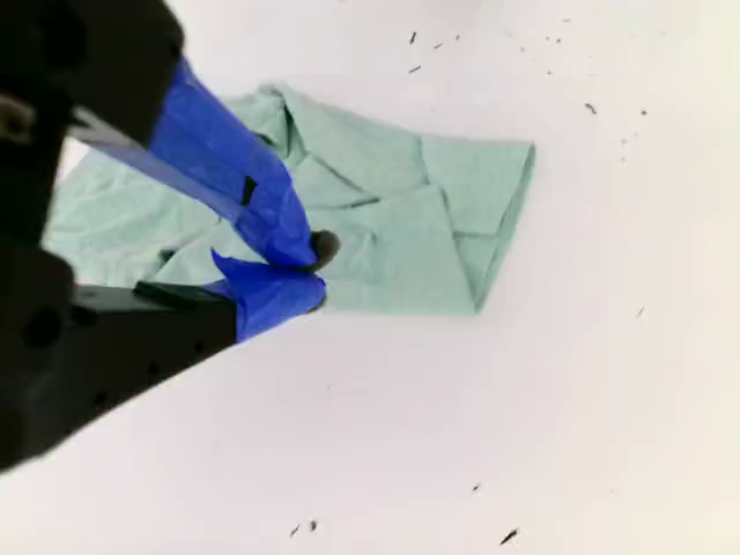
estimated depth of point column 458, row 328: 280 mm
